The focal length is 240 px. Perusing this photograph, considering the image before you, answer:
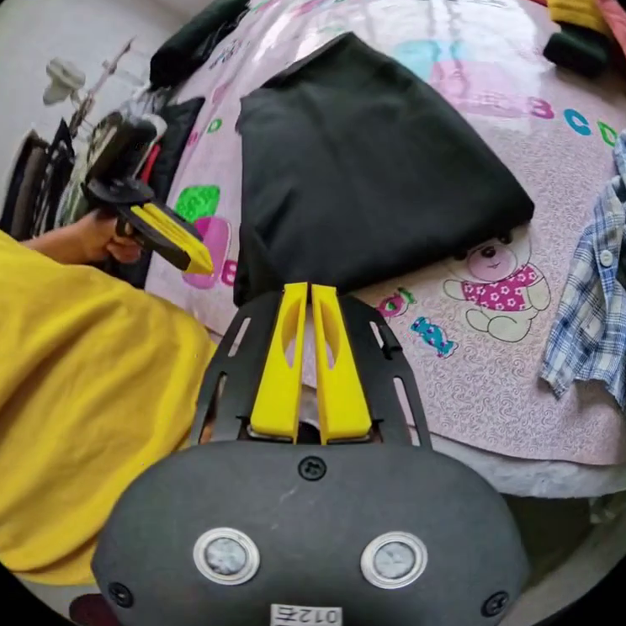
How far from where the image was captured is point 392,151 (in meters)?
0.182

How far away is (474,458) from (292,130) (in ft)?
1.287

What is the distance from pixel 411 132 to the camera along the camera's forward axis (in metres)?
0.171

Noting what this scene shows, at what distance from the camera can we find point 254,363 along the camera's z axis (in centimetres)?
7.6

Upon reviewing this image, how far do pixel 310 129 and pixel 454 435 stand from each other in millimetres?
348

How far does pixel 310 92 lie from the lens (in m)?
0.219

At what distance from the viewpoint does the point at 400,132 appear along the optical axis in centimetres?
17.6

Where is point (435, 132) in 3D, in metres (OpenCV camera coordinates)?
(0.117, -0.163, 0.160)

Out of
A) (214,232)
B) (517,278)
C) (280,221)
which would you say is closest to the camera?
(517,278)

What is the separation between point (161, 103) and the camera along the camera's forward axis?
0.545 meters

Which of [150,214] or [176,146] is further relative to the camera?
[176,146]

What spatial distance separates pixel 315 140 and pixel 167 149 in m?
0.423

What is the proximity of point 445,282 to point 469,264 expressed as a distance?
1.07 inches

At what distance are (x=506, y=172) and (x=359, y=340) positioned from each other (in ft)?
0.637

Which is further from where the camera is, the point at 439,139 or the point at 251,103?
the point at 251,103

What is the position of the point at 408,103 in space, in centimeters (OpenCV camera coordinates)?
(10.3, -21.3, 17.0)

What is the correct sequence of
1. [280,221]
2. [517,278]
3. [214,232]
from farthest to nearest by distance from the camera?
1. [214,232]
2. [280,221]
3. [517,278]

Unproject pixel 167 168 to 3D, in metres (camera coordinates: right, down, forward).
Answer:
(-0.323, -0.307, 0.392)

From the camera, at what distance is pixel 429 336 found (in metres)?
0.189

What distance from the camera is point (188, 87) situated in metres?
0.477

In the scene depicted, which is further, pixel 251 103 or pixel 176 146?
pixel 176 146

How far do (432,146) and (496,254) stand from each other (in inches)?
4.41

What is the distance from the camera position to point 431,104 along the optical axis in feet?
0.517
